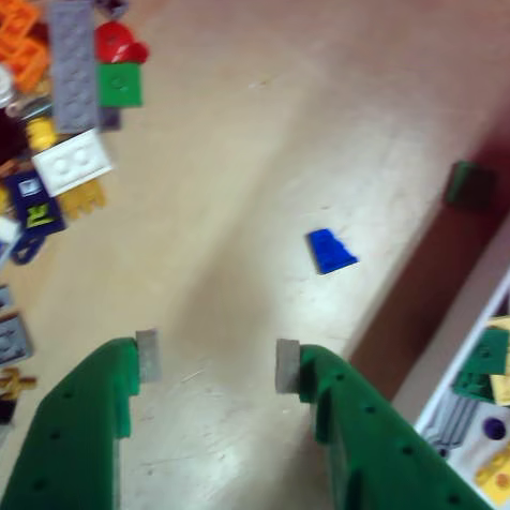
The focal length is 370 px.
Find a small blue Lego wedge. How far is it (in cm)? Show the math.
Location: (332, 251)
Endpoints: (325, 229), (338, 269)
Span in the image = sqrt((338 - 325)**2 + (269 - 229)**2) = 42 px
True span ~ 2.5 cm
Depth = focal length * true span / span in the image = 370 * 2.5 / 42 = 22.0 cm
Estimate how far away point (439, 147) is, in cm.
21.2
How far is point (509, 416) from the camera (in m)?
0.201
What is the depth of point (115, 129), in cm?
22.1
